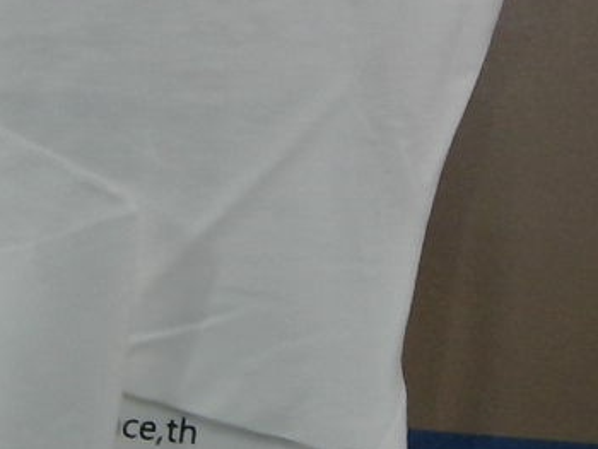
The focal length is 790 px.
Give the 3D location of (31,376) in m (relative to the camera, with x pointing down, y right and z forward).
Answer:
(0.055, -0.096, 0.294)

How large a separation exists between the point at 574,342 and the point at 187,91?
0.173m

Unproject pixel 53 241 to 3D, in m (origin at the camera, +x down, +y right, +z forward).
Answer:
(0.006, -0.092, 0.301)

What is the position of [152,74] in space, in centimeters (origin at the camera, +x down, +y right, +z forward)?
(-5.8, -5.7, 30.5)

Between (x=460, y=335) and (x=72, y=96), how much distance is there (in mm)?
173

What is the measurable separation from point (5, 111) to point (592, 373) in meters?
0.241

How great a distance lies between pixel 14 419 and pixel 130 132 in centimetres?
11.2

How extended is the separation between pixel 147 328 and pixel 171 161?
6.3cm

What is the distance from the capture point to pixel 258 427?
0.289 m

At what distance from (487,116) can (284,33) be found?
85 millimetres

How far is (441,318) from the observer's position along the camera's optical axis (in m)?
0.292

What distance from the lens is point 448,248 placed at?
0.965ft

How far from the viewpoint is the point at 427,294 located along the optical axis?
0.961 ft

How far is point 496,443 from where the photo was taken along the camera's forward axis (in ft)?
0.940

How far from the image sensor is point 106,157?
303 mm

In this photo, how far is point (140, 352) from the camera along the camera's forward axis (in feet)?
0.968

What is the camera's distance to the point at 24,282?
30.0 cm

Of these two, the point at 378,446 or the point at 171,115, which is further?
the point at 171,115

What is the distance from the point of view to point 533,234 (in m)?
0.293
